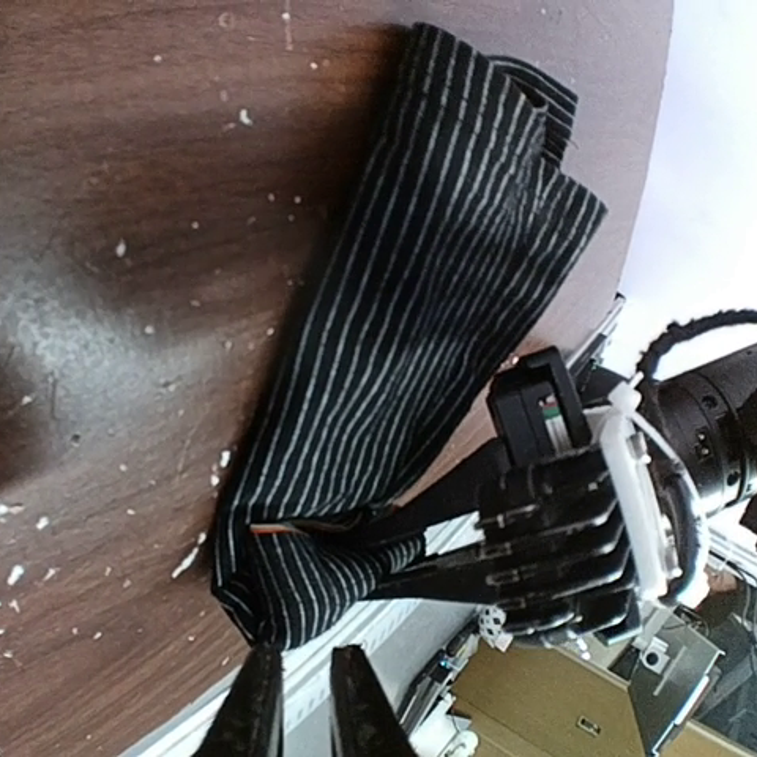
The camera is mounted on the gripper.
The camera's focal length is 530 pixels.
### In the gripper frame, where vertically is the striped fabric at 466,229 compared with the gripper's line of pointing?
up: 2.7 in

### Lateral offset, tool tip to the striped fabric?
right: 1.8 in

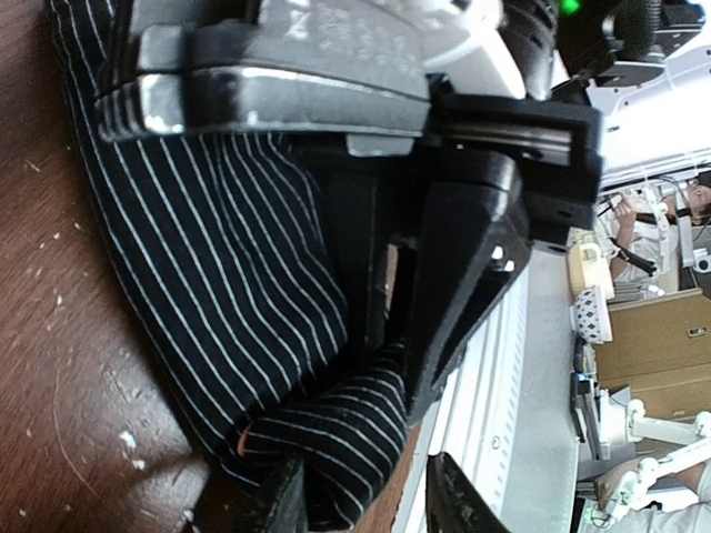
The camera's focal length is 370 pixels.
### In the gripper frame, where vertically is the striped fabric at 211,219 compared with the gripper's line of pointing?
up: 2.4 in

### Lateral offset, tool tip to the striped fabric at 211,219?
left: 1.8 in

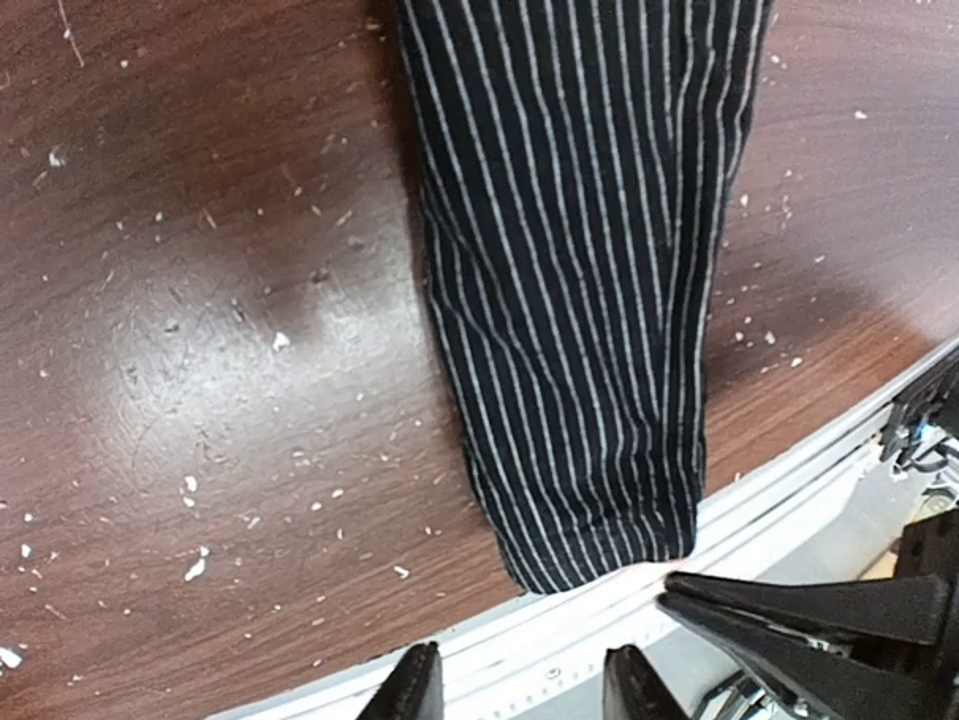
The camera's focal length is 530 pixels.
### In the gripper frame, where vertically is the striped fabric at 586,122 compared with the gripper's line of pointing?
up: 3.8 in

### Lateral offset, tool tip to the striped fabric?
right: 0.5 in

